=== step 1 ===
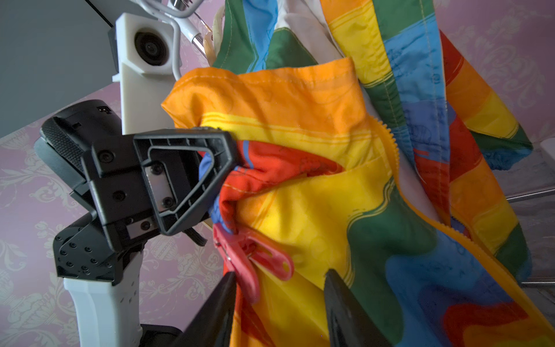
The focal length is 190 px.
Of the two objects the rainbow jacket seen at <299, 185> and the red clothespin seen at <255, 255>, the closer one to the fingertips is the red clothespin.
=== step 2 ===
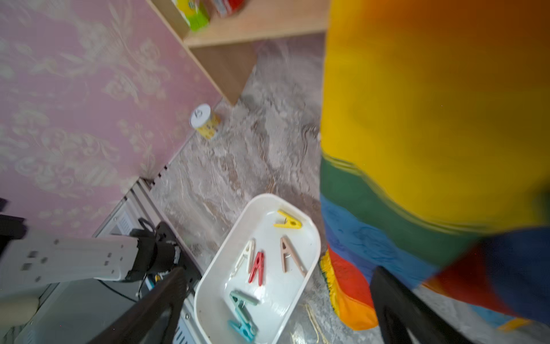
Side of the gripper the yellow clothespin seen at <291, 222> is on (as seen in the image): right
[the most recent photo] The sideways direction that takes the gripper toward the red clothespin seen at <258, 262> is left.
